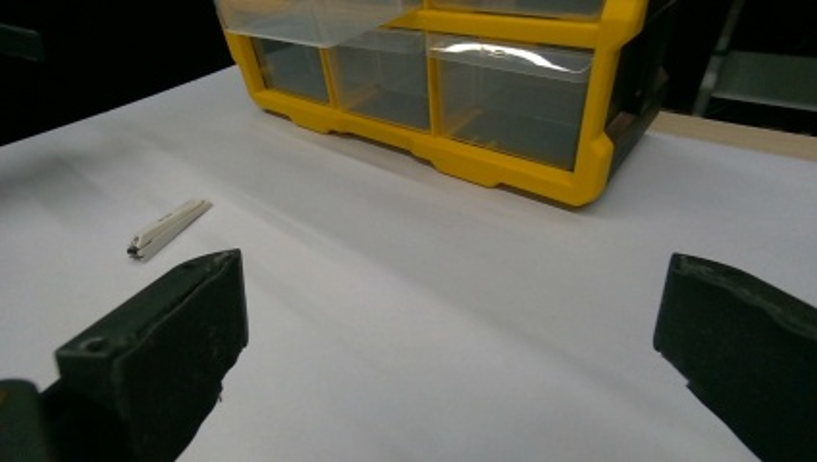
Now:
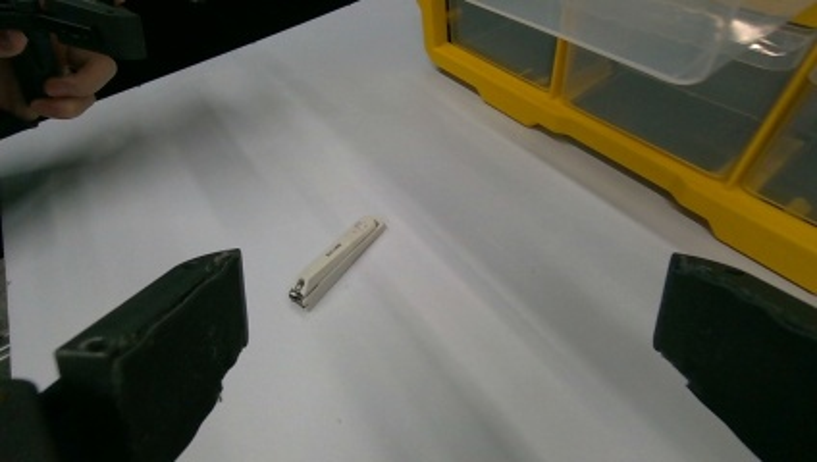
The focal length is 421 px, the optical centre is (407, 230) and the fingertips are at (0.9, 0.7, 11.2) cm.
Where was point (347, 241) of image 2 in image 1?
[177, 211]
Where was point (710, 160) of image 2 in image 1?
[423, 124]
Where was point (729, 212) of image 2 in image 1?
[437, 151]
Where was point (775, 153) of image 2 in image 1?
[459, 115]
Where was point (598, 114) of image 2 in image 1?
[362, 113]
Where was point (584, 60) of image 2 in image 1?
[351, 84]
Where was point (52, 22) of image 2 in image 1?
out of view
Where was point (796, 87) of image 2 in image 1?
[431, 65]
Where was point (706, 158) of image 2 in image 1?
[422, 123]
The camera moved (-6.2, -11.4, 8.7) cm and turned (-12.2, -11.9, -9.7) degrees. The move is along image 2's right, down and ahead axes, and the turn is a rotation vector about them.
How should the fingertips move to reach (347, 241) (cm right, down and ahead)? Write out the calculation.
Same point in image 1: (177, 211)
Lens distortion: small
With the camera's turn undone = (177, 211) rotated by (12.2, 11.9, 9.7) degrees = (287, 94)
Parallax in y = 94 − 241 = -147 px
Pixels from centre = 94 − 230 = -136 px
Depth = (focal length × move down − pixels from centre × move ahead) ÷ parallax = (421 × (-11.4) − (-136) × 8.7) ÷ (-147) = (-4799.4 − (-1183.2)) ÷ (-147) = -3616.2 ÷ (-147) = 24.6 cm
Right of the camera = (x − centre x) × depth ÷ focal length = (347 − 407) × 24.6 ÷ 421 = -3.5 cm
Down from the camera = (y − centre y) × depth ÷ focal length = (241 − 230) × 24.6 ÷ 421 = 0.6 cm
Offset = (right, down, depth) − fingertips = (-3.5, 0.6, 24.6) − (0.9, 0.7, 11.2) = (-4.4, -0.1, 13.4) cm
Between the fingers? no
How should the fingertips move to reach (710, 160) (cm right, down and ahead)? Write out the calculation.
Same point in image 1: (423, 124)
Lens distortion: small
With the camera's turn undone = (423, 124) rotated by (12.2, 11.9, 9.7) degrees = (546, 29)
Parallax in x = 546 − 710 = -164 px
Pixels from centre = 546 − 407 = 139 px
Depth = (focal length × move right − pixels from centre × move ahead) ÷ parallax = (421 × (-6.2) − 139 × 8.7) ÷ (-164) = (-2610.2 − 1209.3) ÷ (-164) = -3819.5 ÷ (-164) = 23.3 cm
Right of the camera = (x − centre x) × depth ÷ focal length = (710 − 407) × 23.3 ÷ 421 = 16.8 cm
Down from the camera = (y − centre y) × depth ÷ focal length = (160 − 230) × 23.3 ÷ 421 = -3.9 cm
Offset = (right, down, depth) − fingertips = (16.8, -3.9, 23.3) − (0.9, 0.7, 11.2) = (15.9, -4.6, 12.1) cm
Between the fingers? no
